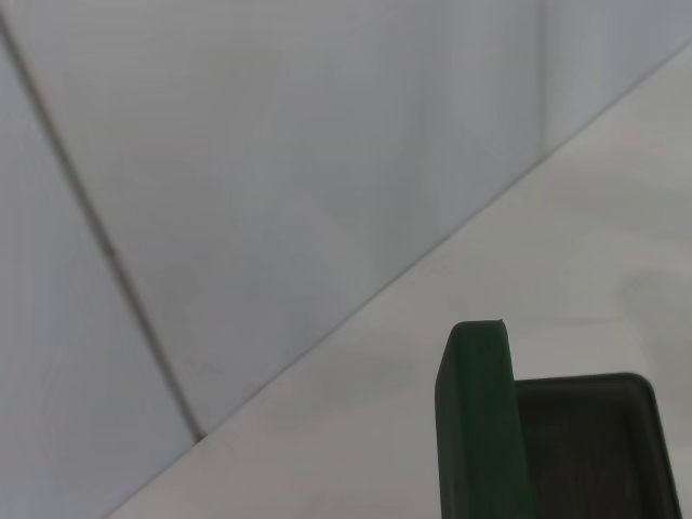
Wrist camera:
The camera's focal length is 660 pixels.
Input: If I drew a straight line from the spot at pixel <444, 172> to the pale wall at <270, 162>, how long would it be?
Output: It comes to 18.4 centimeters.
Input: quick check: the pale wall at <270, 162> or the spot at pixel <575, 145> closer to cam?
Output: I'd say the pale wall at <270, 162>.
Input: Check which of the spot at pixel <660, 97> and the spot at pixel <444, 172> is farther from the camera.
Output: The spot at pixel <660, 97> is further away.
